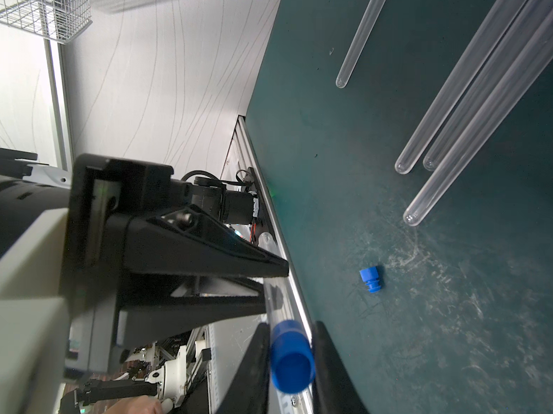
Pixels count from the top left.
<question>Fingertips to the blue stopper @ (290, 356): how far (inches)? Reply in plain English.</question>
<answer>0.8 inches away.</answer>
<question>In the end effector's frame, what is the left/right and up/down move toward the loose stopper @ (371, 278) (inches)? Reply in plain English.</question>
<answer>Move 3.0 inches to the right and 2.6 inches down.</answer>
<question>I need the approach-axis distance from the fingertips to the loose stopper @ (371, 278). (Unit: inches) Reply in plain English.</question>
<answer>It's 4.0 inches.</answer>
